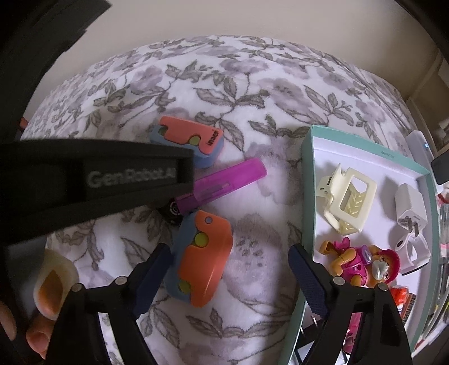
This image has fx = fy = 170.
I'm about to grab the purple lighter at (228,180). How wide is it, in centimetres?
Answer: Approximately 1.9cm
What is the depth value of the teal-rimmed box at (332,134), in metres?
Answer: Approximately 0.136m
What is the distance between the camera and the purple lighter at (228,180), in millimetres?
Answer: Approximately 137mm
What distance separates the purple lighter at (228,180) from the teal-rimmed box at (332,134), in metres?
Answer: Approximately 0.111m
